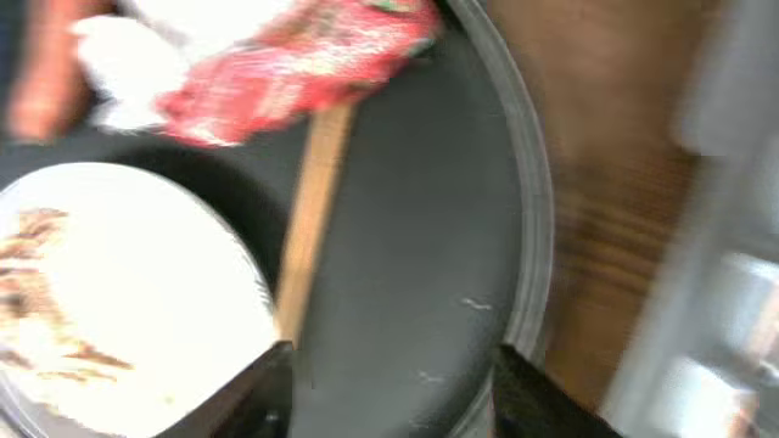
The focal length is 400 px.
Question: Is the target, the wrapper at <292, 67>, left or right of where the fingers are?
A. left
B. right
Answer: A

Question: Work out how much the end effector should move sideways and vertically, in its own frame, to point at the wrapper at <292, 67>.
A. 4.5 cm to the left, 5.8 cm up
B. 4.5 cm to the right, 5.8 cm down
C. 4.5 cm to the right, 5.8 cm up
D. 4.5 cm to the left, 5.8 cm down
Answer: A

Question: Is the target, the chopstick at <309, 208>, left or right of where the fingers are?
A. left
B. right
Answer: A

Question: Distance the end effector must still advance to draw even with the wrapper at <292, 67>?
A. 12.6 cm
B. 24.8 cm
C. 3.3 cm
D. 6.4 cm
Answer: A

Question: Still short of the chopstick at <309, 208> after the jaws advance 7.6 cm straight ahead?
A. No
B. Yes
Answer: B

